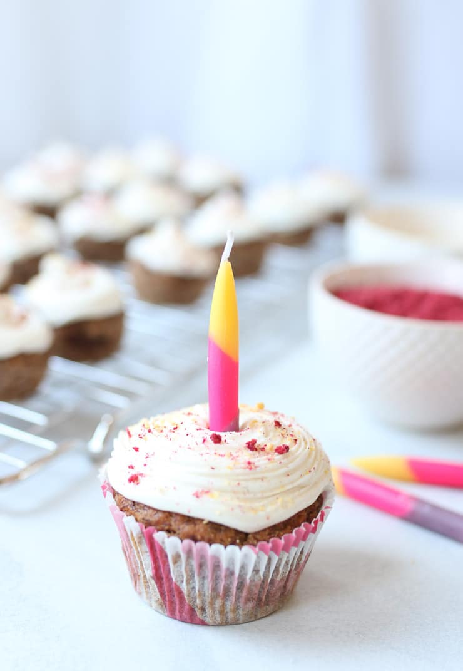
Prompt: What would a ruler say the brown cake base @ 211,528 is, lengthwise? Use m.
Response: 0.063 meters

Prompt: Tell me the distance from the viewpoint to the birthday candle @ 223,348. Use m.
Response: 0.415 meters

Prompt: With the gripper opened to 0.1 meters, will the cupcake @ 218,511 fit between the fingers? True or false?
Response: true

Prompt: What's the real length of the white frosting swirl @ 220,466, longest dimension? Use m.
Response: 0.072 meters

